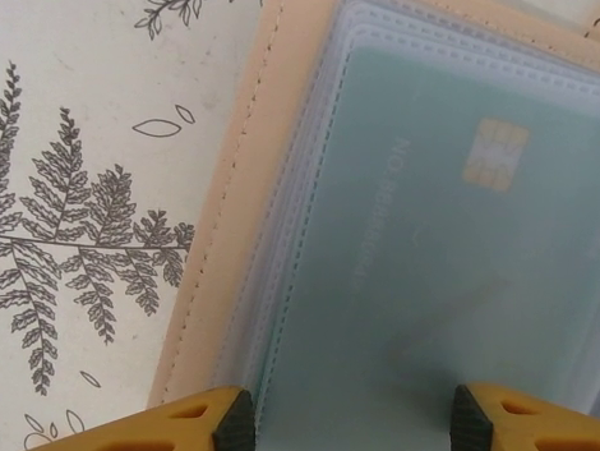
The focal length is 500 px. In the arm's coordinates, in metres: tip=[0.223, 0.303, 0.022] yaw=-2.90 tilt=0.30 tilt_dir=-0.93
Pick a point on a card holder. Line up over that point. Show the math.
Card holder: pixel (452, 215)
Where the gripper would land: (357, 397)
Offset right in the picture: about 0.017 m
Offset up in the picture: about 0.037 m
Picture right, in the arm's axes = (cos(yaw), sin(yaw)) = (cos(-2.90), sin(-2.90)) = (-0.971, -0.239)
Picture up, in the arm's axes = (-sin(yaw), cos(yaw)) = (0.239, -0.971)
Move = offset right * picture right + offset up * picture up = 0.017 * (-0.971, -0.239) + 0.037 * (0.239, -0.971) = (-0.008, -0.040) m
New position = tip + move = (0.223, 0.303) + (-0.008, -0.040) = (0.215, 0.263) m
Distance to move = sqrt((-0.008)^2 + (-0.040)^2) = 0.041 m
Lined up before the move (within 0.02 m)? 0.041 >= 0.02, so no
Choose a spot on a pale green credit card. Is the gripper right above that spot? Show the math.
Pale green credit card: pixel (479, 228)
Where the gripper would land: (357, 397)
Offset right in the picture: about 0.022 m
Offset up in the picture: about 0.035 m
Picture right, in the arm's axes = (cos(yaw), sin(yaw)) = (cos(-2.90), sin(-2.90)) = (-0.971, -0.239)
Picture up, in the arm's axes = (-sin(yaw), cos(yaw)) = (0.239, -0.971)
Move = offset right * picture right + offset up * picture up = 0.022 * (-0.971, -0.239) + 0.035 * (0.239, -0.971) = (-0.013, -0.039) m
New position = tip + move = (0.223, 0.303) + (-0.013, -0.039) = (0.210, 0.264) m
Distance to move = sqrt((-0.013)^2 + (-0.039)^2) = 0.041 m
Lined up (within 0.02 m)? 0.041 >= 0.02, so no
